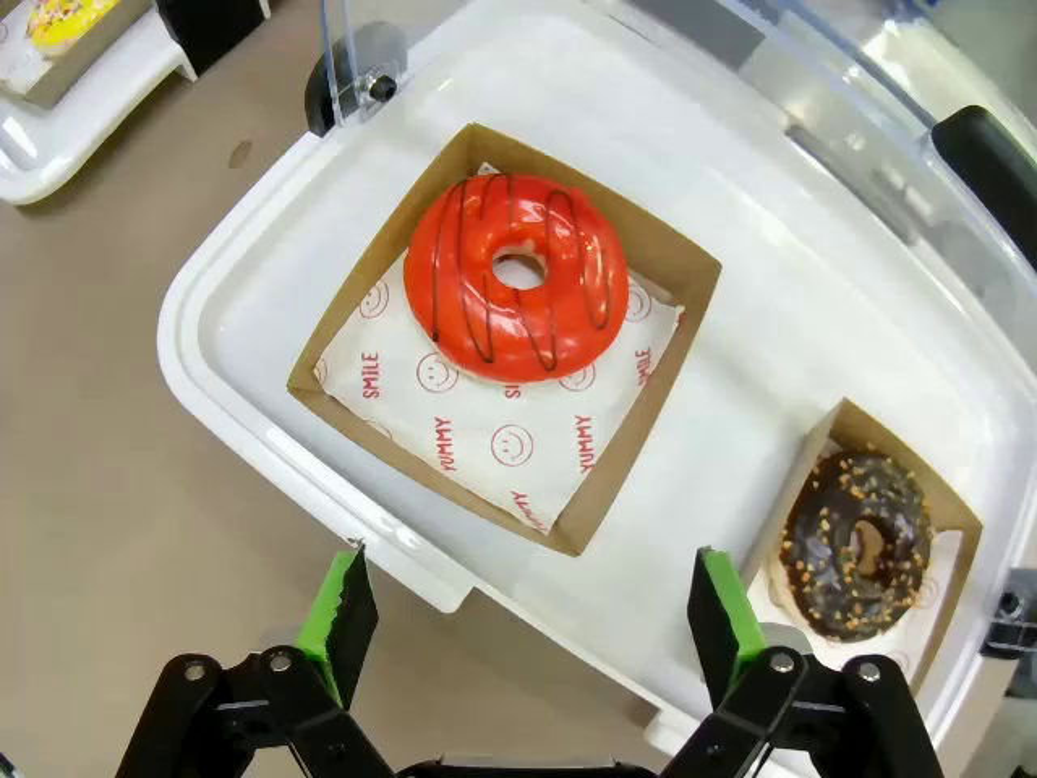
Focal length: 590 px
**Which side edge, left or right, would the cardboard box at (678, 271) leave the frame through if it took the longest horizontal path out?**
Left.

**If the camera image were flipped horizontally, on which side of the red donut at (506, 333) would the chocolate donut at (859, 530) appear, right or left?**
Left.

**Which side of the image has the donut box at (848, 428) in it, right or left?**
Right.

